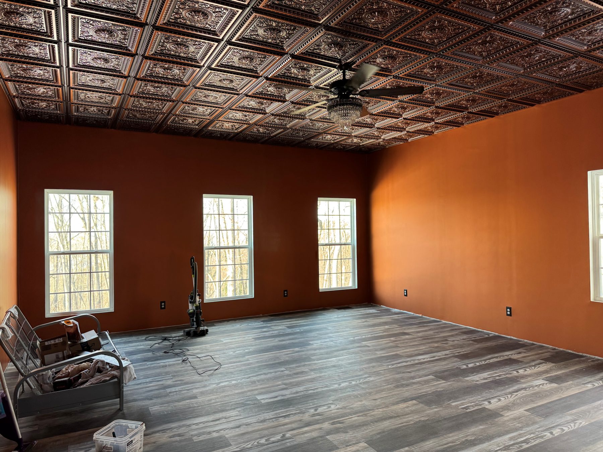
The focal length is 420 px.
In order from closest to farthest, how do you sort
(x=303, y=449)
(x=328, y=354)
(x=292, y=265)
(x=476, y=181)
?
1. (x=303, y=449)
2. (x=328, y=354)
3. (x=476, y=181)
4. (x=292, y=265)

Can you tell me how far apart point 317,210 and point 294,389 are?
446cm

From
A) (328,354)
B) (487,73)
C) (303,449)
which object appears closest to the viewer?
(303,449)

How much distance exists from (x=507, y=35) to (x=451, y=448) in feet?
10.1

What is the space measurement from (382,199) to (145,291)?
4512mm

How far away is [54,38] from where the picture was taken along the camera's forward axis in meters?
3.35

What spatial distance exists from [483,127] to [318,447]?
4947 mm

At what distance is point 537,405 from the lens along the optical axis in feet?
11.3

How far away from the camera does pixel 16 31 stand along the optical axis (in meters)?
3.22

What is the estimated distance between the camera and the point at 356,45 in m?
3.52

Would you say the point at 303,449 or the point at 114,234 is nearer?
the point at 303,449

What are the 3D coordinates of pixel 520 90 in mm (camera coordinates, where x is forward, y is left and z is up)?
(4695, -2434, 1504)

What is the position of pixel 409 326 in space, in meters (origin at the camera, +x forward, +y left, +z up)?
(6.36, -1.62, -1.51)

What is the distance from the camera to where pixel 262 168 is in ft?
24.4

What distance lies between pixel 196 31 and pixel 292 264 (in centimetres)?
495

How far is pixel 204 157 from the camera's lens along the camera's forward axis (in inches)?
273

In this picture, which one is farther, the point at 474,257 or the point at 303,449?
the point at 474,257

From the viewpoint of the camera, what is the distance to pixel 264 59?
3809 mm

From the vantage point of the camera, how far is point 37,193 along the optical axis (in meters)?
5.86

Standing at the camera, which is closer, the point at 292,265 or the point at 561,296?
the point at 561,296

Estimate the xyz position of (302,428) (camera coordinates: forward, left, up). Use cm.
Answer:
(313, -1, -149)

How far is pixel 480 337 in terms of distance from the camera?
5.64 metres

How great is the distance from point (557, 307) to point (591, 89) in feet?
8.26
